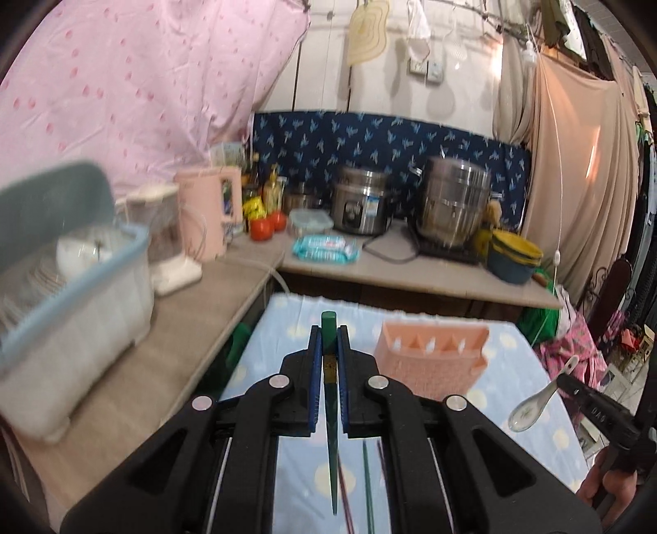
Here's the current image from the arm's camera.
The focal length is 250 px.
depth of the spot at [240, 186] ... 61cm
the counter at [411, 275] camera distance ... 74cm
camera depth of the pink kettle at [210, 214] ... 60cm
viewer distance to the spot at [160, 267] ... 48cm
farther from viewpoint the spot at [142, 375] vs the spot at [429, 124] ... The spot at [429, 124]
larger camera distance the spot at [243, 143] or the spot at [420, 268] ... The spot at [243, 143]
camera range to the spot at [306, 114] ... 105cm
